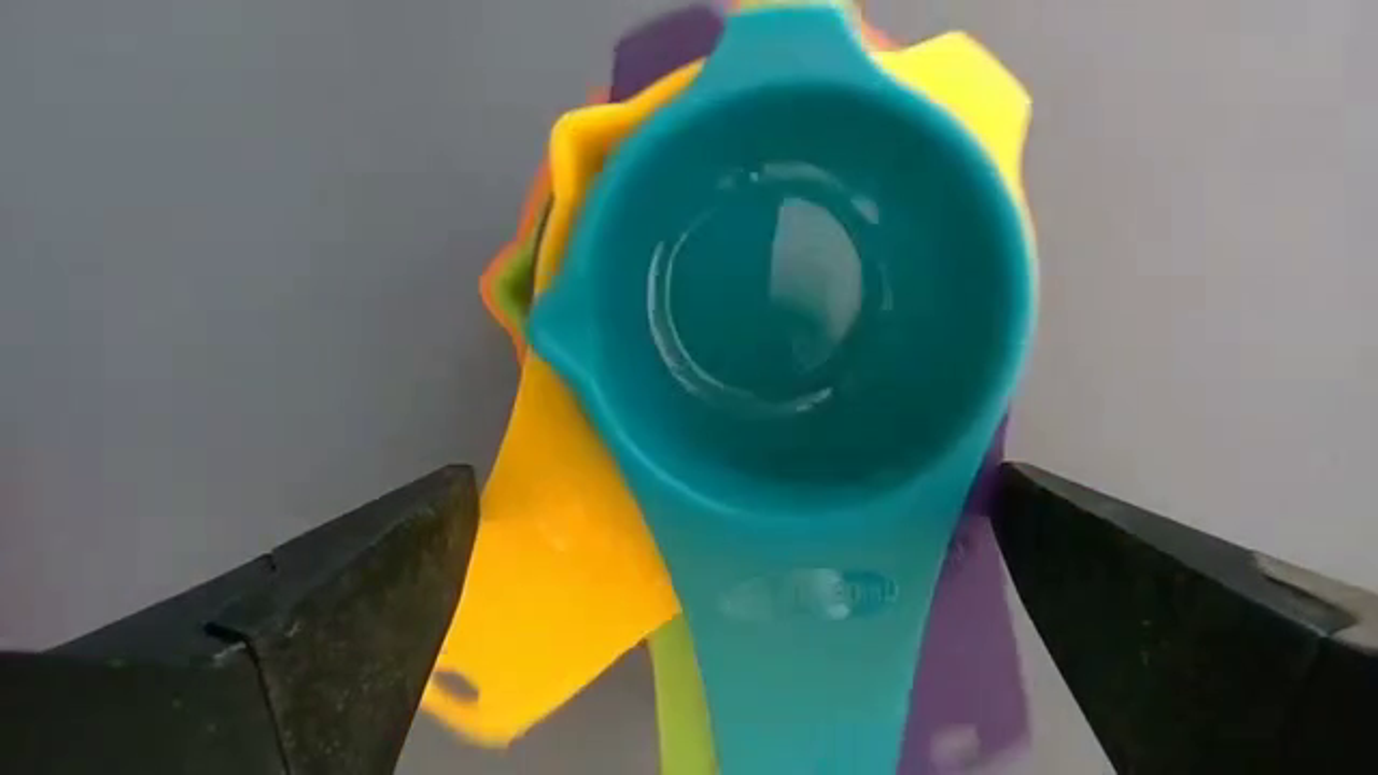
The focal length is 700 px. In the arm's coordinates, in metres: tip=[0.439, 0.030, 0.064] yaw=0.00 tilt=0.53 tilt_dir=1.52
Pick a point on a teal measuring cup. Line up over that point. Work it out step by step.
Teal measuring cup: pixel (782, 319)
Where the gripper would land: (756, 512)
Error right in the image ≈ 0.004 m
Error up in the image ≈ 0.030 m
Image right, in the arm's axes = (cos(yaw), sin(yaw)) = (cos(0.00), sin(0.00)) = (1.000, 0.000)
Image up, in the arm's axes = (-sin(yaw), cos(yaw)) = (0.000, 1.000)
Move = error right · image right + error up · image up = 0.004 · (1.000, 0.000) + 0.030 · (0.000, 1.000) = (0.004, 0.030) m
New position = tip + move = (0.439, 0.030) + (0.004, 0.030) = (0.443, 0.060) m
Distance to move = √(0.004² + 0.030²) = 0.030 m
Lined up already (within 0.02 m)? 0.030 ≥ 0.02, so no
